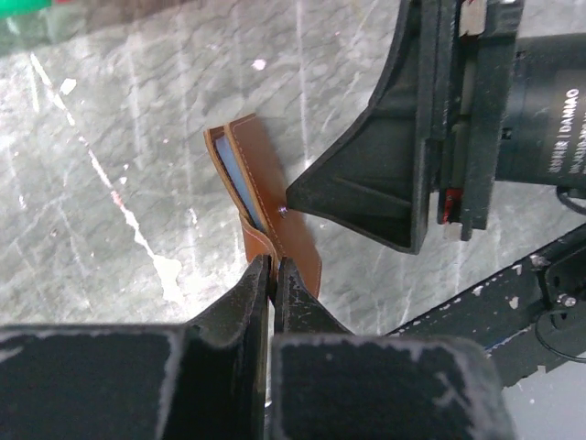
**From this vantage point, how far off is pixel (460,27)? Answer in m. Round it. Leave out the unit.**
0.11

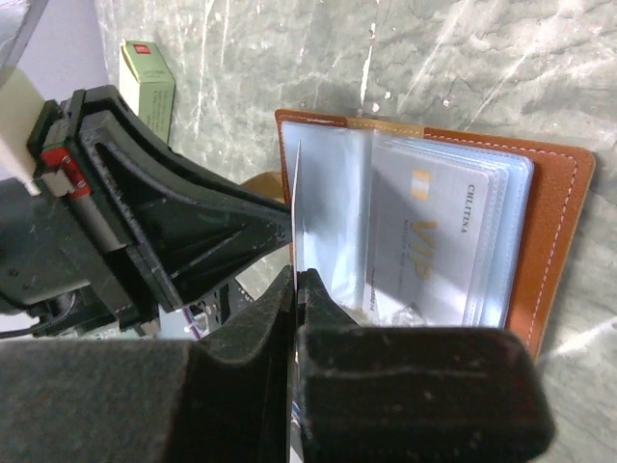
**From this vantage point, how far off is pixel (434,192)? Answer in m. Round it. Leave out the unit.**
0.14

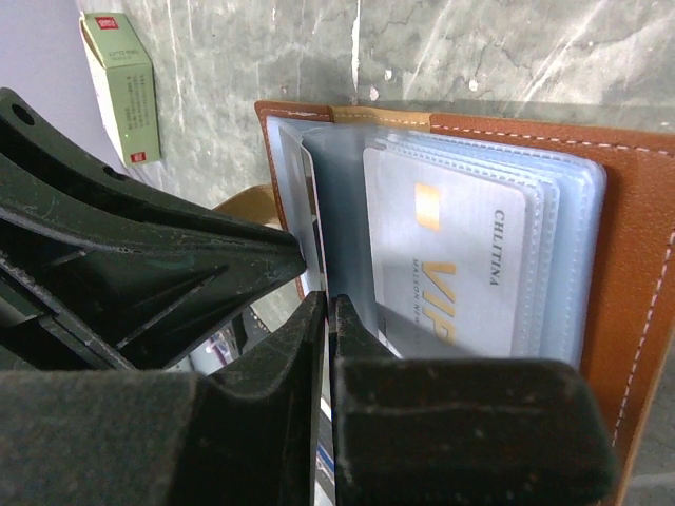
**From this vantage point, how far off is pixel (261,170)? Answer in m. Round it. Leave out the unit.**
0.21

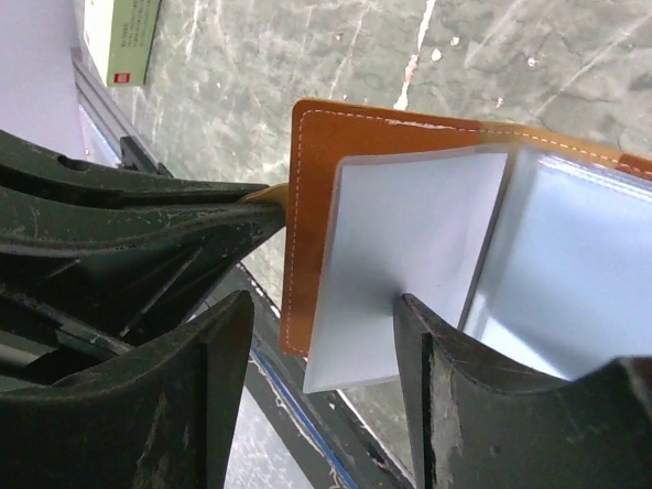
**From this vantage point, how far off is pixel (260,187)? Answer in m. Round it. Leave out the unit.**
0.18

